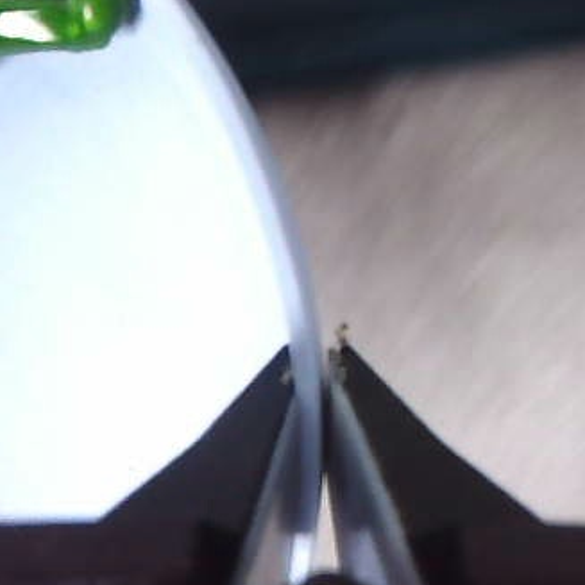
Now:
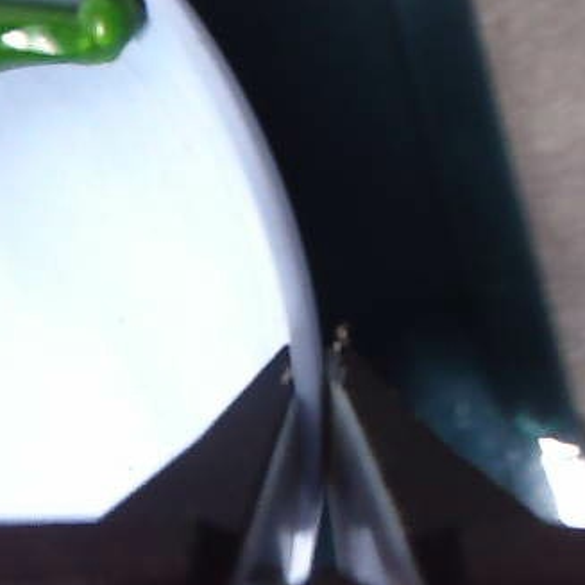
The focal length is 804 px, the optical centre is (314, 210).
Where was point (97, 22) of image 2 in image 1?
moved
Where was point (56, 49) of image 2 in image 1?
moved
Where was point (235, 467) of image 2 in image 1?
on the gripper
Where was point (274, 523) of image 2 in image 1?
on the gripper
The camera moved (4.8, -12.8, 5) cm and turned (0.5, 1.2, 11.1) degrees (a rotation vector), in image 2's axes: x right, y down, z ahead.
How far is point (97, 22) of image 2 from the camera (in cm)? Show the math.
Match in image 1: it moved, so can't triangulate
Estimated depth ≈ 13.9 cm
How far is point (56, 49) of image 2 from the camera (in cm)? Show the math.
Match in image 1: it moved, so can't triangulate
Estimated depth ≈ 14.5 cm
